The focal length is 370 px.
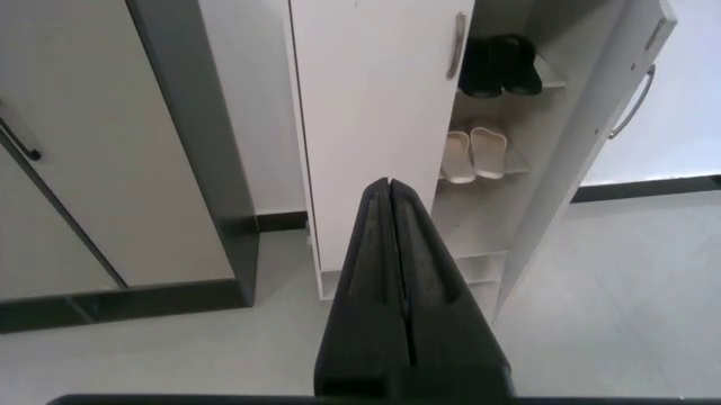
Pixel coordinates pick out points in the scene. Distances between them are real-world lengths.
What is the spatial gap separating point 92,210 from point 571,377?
41.79 inches

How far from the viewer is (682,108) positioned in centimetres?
103.2

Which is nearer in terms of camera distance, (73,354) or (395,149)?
(395,149)

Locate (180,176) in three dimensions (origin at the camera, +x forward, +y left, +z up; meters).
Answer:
(0.621, 0.295, 0.052)

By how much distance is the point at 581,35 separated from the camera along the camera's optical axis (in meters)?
0.633

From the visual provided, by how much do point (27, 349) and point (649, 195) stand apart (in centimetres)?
184.0

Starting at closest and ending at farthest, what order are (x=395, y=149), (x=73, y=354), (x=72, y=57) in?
(x=72, y=57) < (x=395, y=149) < (x=73, y=354)

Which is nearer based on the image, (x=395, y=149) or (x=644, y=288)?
(x=395, y=149)

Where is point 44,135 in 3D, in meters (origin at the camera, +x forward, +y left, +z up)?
(0.549, 0.461, 0.106)

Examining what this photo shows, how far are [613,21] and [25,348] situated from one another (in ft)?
4.532

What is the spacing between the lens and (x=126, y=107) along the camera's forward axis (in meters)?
0.526

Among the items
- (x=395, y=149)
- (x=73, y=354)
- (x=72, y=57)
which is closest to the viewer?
(x=72, y=57)

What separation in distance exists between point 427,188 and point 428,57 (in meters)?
0.266

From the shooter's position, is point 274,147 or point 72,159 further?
point 274,147

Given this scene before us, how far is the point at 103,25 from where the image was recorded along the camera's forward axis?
448mm

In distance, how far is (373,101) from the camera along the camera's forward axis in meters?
0.567

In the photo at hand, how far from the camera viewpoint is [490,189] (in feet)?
3.403

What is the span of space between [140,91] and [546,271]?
1.046 metres

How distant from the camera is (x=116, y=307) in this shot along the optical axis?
3.019 ft

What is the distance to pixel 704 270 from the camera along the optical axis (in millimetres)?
1051

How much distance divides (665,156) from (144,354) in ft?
5.193

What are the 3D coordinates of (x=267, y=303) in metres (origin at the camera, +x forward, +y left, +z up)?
(0.986, 0.240, -0.253)

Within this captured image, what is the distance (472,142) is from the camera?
0.864m
